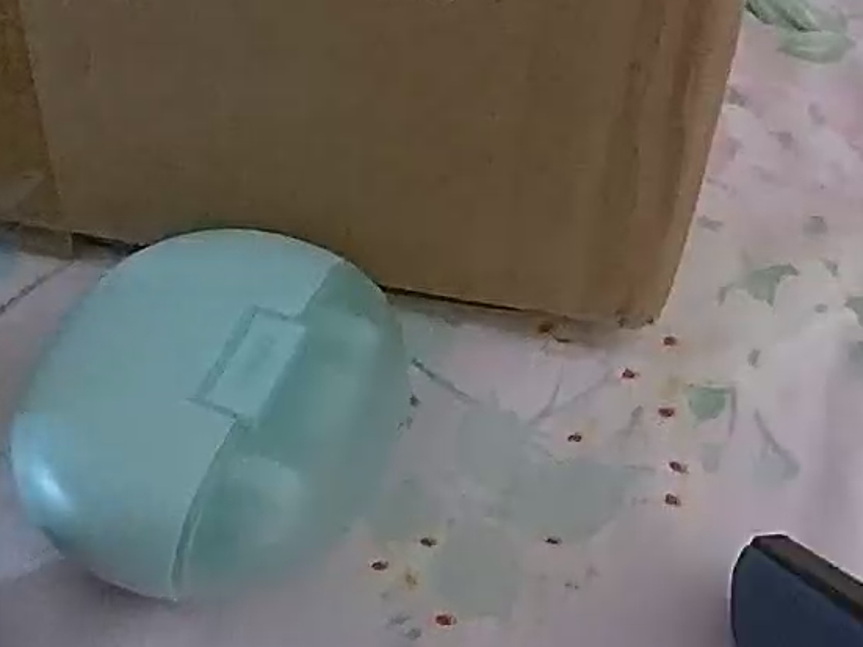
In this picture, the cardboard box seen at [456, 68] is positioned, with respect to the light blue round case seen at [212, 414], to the right.
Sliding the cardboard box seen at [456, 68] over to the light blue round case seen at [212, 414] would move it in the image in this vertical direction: down.
